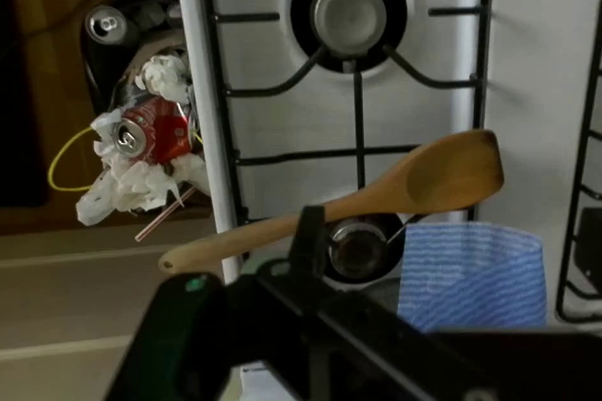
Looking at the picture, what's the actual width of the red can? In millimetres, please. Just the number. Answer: 103
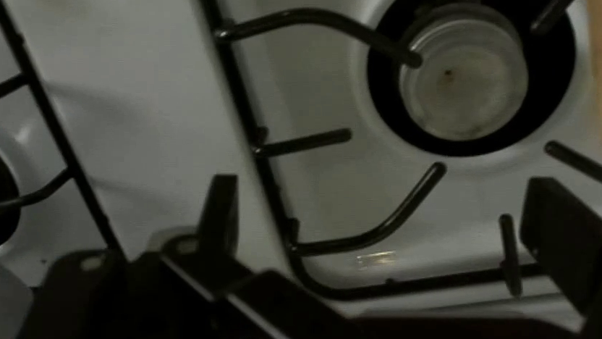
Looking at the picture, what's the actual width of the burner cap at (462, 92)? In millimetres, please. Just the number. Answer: 60
